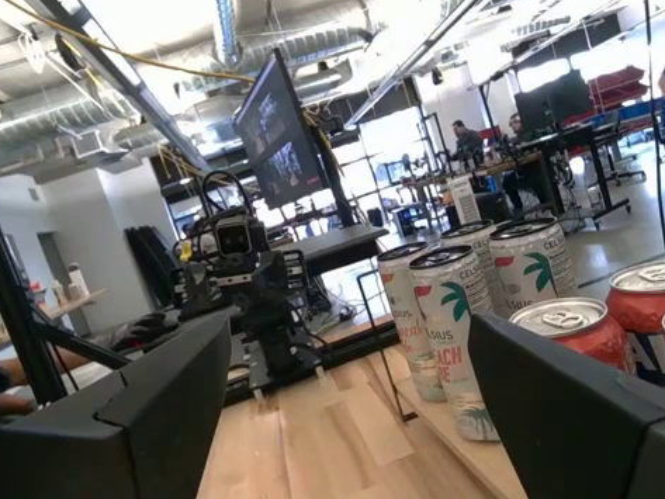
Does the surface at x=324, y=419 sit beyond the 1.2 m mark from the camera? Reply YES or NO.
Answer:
NO.
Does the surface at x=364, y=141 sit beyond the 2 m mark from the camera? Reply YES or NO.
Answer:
YES.
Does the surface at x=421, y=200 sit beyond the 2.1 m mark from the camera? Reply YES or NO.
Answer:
YES.
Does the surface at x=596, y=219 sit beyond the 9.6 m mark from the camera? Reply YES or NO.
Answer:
NO.
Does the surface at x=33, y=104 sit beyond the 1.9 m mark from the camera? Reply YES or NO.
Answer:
YES.
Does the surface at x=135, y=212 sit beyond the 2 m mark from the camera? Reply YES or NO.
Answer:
YES.
